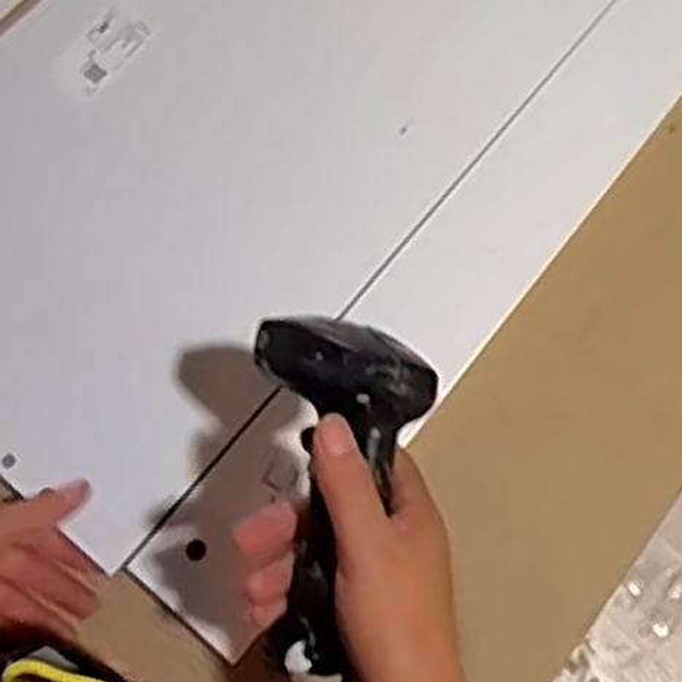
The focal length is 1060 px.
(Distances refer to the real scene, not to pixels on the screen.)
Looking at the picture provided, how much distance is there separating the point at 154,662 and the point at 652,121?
478mm

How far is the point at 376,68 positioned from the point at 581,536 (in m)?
0.337

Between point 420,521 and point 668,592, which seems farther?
point 668,592

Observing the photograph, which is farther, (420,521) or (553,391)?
(553,391)

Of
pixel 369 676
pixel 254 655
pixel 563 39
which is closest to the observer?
pixel 369 676

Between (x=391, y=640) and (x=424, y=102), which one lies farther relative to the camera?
(x=424, y=102)

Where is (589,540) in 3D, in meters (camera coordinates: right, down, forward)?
(0.160, 0.126, 0.691)

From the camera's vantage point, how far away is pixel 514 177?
2.302 ft

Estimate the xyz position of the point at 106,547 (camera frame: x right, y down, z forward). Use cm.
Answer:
(-13.3, 11.6, 63.5)

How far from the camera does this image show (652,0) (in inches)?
28.80

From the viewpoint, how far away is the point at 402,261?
0.683m

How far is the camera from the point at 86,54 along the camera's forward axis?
69.2 centimetres

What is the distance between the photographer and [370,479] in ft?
1.466

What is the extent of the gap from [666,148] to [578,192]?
0.077 m

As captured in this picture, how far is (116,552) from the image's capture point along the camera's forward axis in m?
0.635

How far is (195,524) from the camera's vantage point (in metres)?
0.642

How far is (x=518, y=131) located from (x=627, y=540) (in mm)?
276

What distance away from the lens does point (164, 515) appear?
2.101 feet

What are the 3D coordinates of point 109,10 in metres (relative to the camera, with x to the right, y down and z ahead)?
(-0.155, -0.221, 0.697)

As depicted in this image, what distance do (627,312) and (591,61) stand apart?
0.580 ft

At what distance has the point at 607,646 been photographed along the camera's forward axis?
2.223 ft

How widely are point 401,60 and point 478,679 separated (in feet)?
1.316

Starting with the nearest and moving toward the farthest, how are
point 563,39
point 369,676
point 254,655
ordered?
1. point 369,676
2. point 254,655
3. point 563,39
